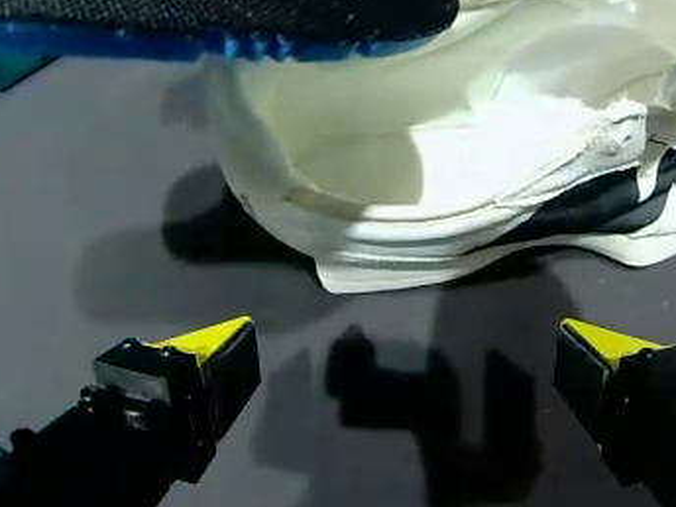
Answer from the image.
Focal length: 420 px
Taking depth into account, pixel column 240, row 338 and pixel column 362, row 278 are 10.1 centimeters apart.
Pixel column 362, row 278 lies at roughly 19.5 centimeters from the camera.
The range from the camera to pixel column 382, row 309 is 20.1 centimeters.
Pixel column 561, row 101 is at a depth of 15.9 centimeters.
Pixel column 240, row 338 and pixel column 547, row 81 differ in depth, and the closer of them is pixel column 240, row 338.
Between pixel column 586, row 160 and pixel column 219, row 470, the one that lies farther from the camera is pixel column 219, row 470.
